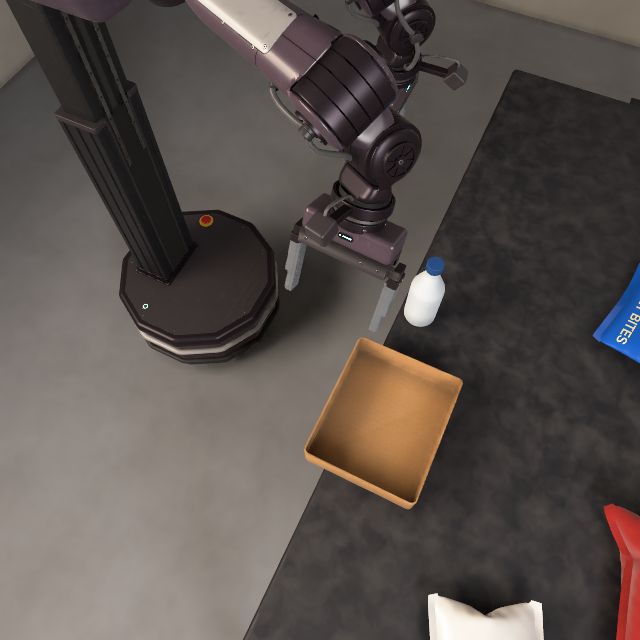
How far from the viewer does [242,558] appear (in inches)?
65.31

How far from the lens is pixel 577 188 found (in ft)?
4.435

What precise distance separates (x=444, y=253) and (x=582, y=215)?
14.03 inches

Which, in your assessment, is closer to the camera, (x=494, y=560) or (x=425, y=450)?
(x=494, y=560)

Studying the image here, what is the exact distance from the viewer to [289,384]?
1.909 meters

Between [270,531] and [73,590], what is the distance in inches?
23.50

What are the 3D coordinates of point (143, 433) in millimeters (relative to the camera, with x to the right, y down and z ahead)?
(-588, 378, 1834)

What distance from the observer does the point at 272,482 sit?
176.0 centimetres

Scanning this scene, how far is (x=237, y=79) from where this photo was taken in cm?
260.3

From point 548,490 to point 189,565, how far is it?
1110 millimetres

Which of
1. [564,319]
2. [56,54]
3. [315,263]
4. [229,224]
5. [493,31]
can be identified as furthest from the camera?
[493,31]

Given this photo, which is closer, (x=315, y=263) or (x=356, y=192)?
(x=356, y=192)

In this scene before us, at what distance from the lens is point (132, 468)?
5.848 ft

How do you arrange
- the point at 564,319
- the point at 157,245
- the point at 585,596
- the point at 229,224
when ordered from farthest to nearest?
1. the point at 229,224
2. the point at 157,245
3. the point at 564,319
4. the point at 585,596

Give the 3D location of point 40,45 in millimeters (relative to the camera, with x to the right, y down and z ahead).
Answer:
(-541, -532, 1066)

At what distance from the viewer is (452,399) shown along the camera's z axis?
1.101 meters

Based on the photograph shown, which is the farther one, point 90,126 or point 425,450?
point 90,126

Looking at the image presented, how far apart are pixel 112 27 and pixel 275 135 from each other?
113.0cm

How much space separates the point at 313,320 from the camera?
2.022 meters

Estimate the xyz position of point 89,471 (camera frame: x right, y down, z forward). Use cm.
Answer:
(-74.5, 49.0, 177.9)

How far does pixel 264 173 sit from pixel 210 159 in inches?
9.85

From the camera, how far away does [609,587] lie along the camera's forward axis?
95.3 cm

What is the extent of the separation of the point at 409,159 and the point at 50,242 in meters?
2.021
